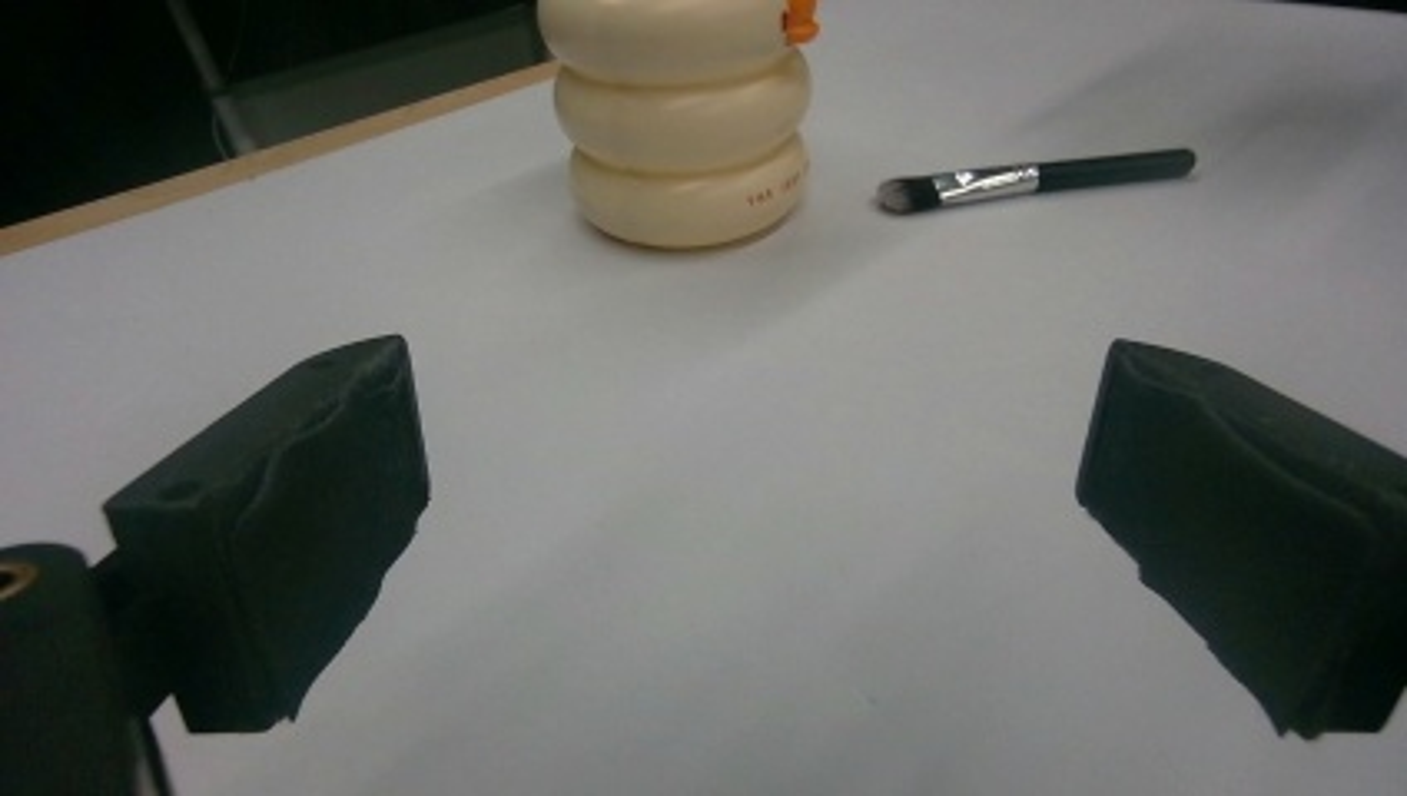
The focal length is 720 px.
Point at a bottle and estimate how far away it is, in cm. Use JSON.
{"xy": [685, 74], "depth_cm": 24.6}
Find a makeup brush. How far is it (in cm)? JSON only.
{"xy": [910, 194], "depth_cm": 30.6}
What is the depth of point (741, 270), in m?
0.28
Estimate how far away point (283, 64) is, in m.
1.48
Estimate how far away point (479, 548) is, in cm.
18.6
